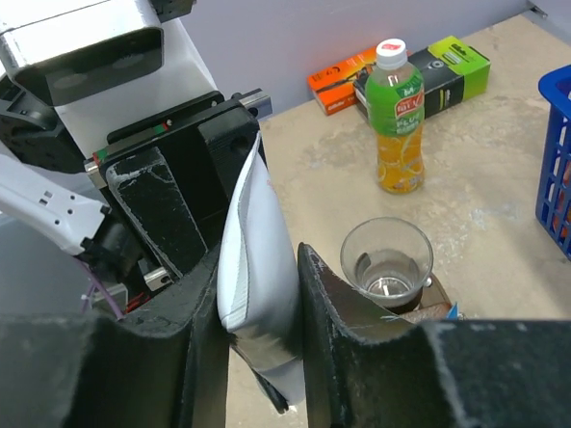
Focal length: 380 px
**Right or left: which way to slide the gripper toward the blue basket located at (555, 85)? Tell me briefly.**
Right, as far as I can tell.

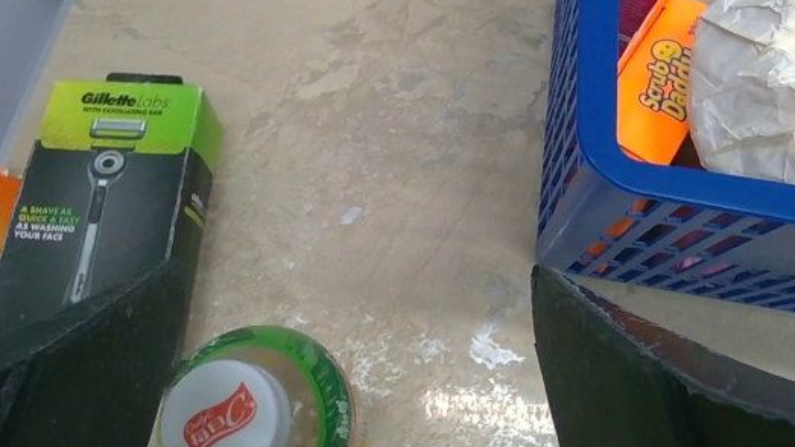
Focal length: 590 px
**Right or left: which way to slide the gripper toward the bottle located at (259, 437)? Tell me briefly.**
Left, as far as I can tell.

